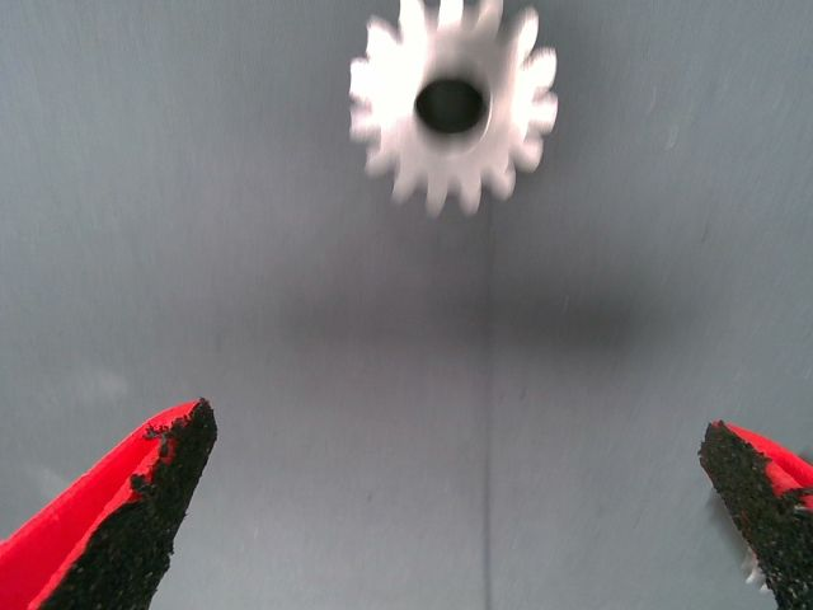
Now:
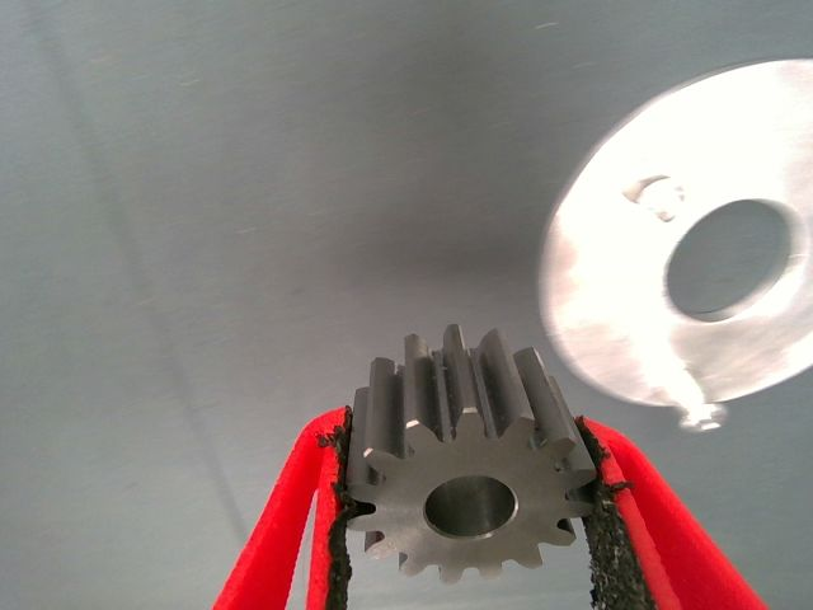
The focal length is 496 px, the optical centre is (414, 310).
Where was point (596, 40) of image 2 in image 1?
out of view
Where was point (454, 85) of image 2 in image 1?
out of view
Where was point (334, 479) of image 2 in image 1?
on the gripper
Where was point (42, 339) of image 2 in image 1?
[317, 293]
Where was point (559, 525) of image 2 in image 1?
on the gripper
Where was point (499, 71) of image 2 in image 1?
out of view
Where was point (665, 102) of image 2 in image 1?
out of view
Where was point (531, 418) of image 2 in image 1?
on the gripper
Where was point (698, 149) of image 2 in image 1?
out of view
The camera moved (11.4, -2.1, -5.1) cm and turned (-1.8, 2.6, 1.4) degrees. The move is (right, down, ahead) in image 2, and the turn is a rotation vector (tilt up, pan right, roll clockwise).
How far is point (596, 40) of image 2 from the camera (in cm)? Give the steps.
Match in image 1: out of view, so can't triangulate
Estimated depth: about 15.1 cm
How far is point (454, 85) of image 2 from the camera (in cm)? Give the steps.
Match in image 1: out of view, so can't triangulate
Estimated depth: about 15.6 cm
